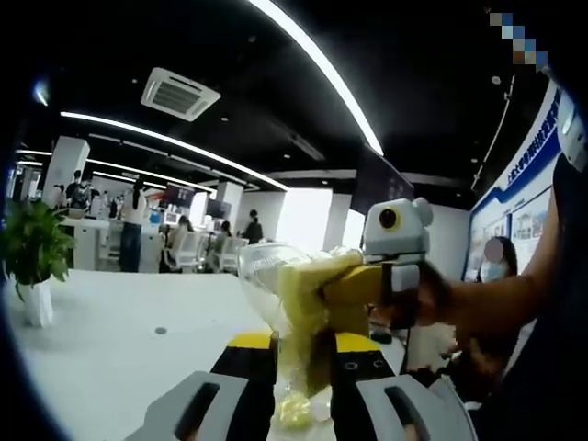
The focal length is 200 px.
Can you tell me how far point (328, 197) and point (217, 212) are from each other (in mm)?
2100

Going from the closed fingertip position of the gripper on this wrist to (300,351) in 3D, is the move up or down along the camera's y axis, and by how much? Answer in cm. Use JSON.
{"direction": "down", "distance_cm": 2.0}

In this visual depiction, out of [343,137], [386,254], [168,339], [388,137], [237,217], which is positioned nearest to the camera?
[386,254]

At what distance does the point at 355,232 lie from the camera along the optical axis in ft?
10.823

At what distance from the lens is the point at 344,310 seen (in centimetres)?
13.0

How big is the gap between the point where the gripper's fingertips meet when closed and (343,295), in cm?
3.1

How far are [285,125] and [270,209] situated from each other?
2.295 m

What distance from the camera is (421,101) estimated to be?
1302 mm

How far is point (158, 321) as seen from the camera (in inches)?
16.12

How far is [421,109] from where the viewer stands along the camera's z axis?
140.5 centimetres

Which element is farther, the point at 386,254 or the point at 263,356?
the point at 386,254

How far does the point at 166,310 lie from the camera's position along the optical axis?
0.476 meters

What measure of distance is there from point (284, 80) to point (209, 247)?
98.32 inches

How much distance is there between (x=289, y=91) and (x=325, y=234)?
2.535m

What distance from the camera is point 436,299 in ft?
0.618

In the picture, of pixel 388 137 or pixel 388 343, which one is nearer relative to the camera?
pixel 388 343

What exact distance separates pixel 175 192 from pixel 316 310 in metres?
3.372

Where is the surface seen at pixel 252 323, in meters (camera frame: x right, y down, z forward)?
(-0.172, 0.292, 0.591)

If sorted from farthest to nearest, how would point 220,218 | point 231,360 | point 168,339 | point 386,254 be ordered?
point 220,218 > point 168,339 > point 386,254 > point 231,360

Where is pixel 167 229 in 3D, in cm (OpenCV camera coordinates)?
(-211.7, -11.9, 249.2)

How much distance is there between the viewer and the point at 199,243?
8.372ft

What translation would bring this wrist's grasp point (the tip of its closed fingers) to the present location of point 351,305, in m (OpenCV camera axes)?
(0.038, 0.000, 0.009)

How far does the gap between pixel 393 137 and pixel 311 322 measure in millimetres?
2550

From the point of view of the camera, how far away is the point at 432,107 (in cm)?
129.6

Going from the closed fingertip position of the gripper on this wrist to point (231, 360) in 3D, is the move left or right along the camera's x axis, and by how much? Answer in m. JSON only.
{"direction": "left", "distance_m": 0.030}

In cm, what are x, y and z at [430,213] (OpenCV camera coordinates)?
(16.3, -3.0, 21.1)

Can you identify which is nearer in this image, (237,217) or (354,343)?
(354,343)
